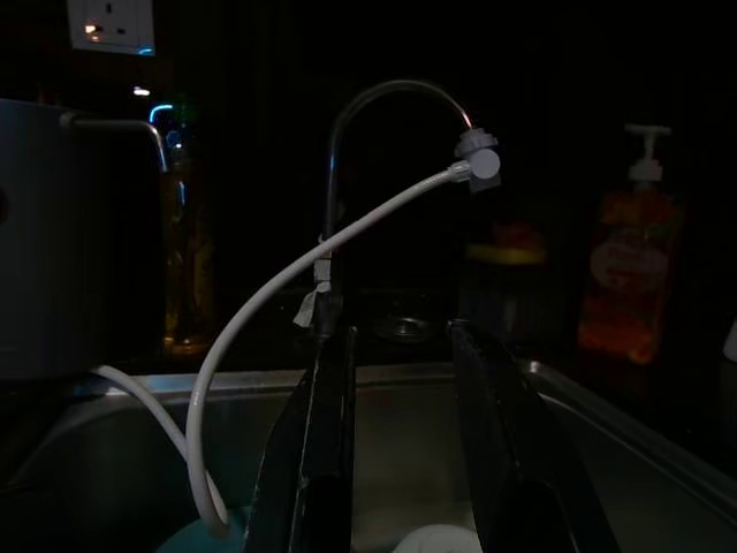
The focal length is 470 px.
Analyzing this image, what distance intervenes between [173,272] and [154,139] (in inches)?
6.84

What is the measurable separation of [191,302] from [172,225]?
0.284 ft

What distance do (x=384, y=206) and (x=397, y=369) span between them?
0.20m

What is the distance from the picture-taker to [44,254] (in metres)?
0.41

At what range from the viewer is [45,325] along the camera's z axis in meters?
0.42

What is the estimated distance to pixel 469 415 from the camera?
0.293 ft

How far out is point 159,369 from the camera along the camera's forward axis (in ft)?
1.59

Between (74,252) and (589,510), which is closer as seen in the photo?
(589,510)

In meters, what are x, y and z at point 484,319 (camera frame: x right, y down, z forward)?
(0.149, 0.072, 0.614)

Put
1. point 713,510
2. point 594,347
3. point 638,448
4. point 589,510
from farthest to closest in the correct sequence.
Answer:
point 594,347, point 638,448, point 713,510, point 589,510

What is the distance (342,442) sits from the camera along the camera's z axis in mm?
70

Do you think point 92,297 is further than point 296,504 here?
Yes

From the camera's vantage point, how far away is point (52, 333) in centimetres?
42.3

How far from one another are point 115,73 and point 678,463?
65.6cm

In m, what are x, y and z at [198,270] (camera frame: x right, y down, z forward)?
(-0.185, 0.006, 0.502)

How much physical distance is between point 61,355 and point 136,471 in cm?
13.0

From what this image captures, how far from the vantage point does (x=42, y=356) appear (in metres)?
0.42

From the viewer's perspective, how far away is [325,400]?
0.256 ft

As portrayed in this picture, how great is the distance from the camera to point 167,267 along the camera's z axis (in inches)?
19.44

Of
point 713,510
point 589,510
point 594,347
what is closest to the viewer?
point 589,510

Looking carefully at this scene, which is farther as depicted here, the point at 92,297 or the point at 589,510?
the point at 92,297

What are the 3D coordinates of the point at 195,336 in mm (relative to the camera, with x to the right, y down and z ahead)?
(-195, 80, 517)

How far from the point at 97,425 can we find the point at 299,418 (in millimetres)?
444
